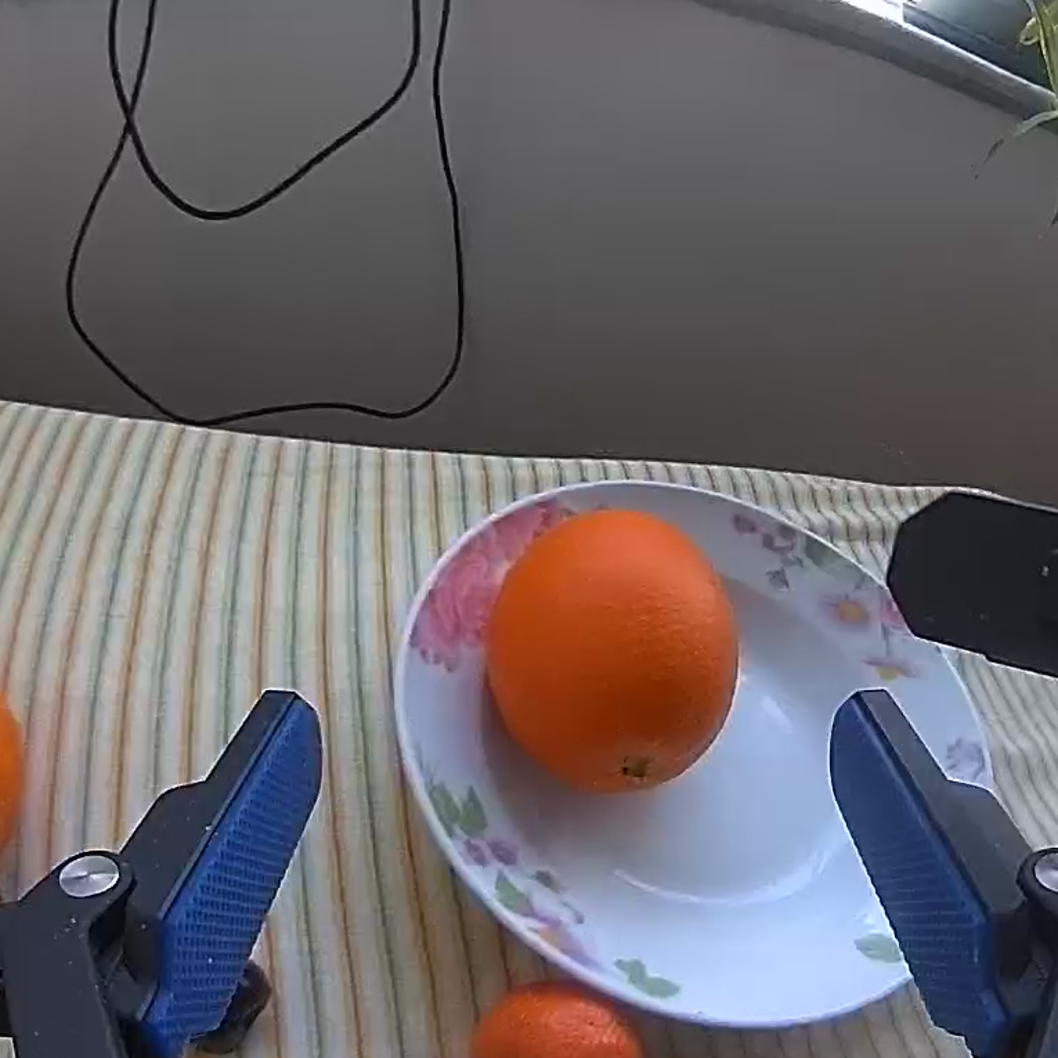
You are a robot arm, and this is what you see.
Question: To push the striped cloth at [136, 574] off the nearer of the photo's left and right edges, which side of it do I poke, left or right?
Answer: Right.

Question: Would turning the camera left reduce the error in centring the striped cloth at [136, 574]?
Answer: Yes.

